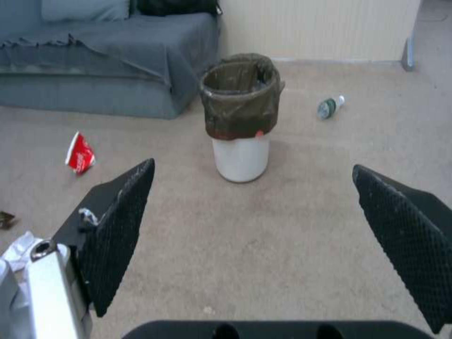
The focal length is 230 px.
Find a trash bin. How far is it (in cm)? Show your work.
Position in the image: (226, 102)
Edges: (206, 123), (277, 112)
Size in the image = sqrt((277 - 206)^2 + (123 - 112)^2) = 72 px
Actual size: about 22.3 cm
Depth = focal length * actual size / size in the image = 230 * 22.3 / 72 = 71.2 cm
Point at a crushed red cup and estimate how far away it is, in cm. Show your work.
Position in the image: (80, 158)
Edges: (68, 165), (88, 144)
Size in the image = sqrt((88 - 68)^2 + (165 - 144)^2) = 29 px
Actual size: about 11.7 cm
Depth = focal length * actual size / size in the image = 230 * 11.7 / 29 = 92.8 cm
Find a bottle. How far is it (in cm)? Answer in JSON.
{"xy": [328, 106], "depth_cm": 101.1}
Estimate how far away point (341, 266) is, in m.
0.568
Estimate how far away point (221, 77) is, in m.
0.826
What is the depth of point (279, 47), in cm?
157.6
